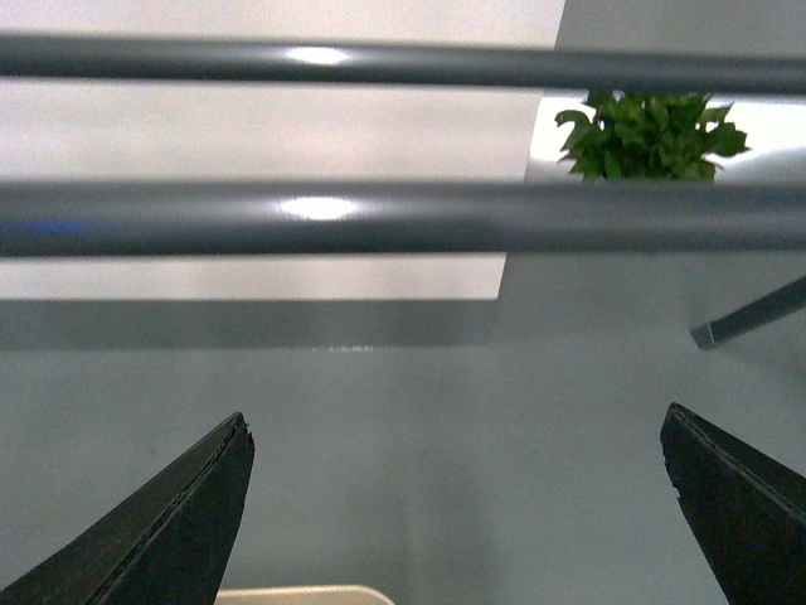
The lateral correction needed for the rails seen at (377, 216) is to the left.
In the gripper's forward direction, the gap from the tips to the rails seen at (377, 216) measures 0.07 meters.
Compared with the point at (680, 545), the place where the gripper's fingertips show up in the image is higher.
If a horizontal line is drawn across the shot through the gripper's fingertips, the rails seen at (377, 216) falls above it.
